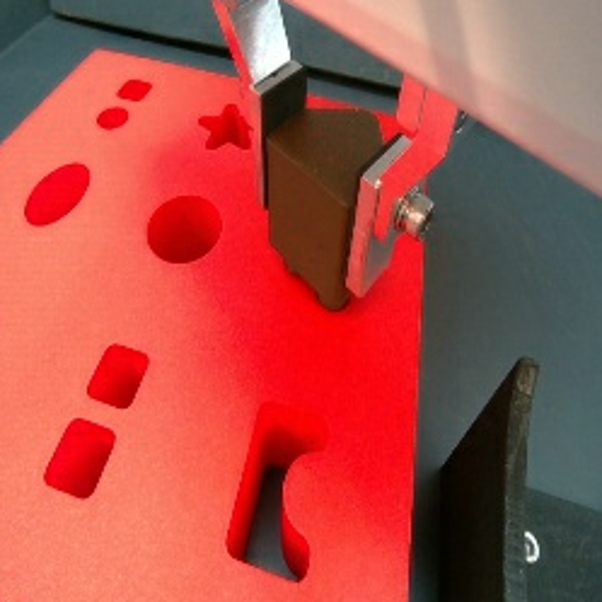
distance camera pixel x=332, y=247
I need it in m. approx. 0.131 m
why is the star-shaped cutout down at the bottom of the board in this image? It isn't, it's near the top
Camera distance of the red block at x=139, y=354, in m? approx. 0.149 m
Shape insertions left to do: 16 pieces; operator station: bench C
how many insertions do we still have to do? There are 16 pieces left to insert.
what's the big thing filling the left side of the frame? A red board with shaped holes
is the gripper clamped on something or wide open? Closed on an object
